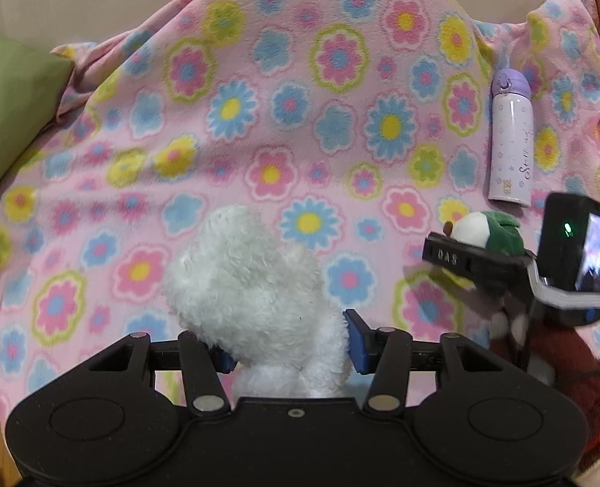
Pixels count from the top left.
The spot at pixel [411, 445] is at a depth of 4.6cm.
The range from the camera to the spot at pixel [67, 286] is 22.2cm.
The spot at pixel [407, 5] is at a depth of 24.5cm.
The straight-line distance between the spot at pixel [463, 328] and the spot at pixel [411, 445] is 21.4cm.
